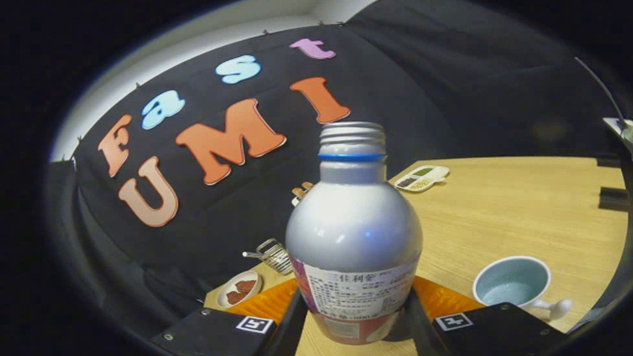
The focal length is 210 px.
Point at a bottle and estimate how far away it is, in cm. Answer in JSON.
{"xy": [355, 232], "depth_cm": 7.8}
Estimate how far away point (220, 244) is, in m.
0.620
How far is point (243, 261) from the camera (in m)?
0.657
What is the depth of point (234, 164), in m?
0.585
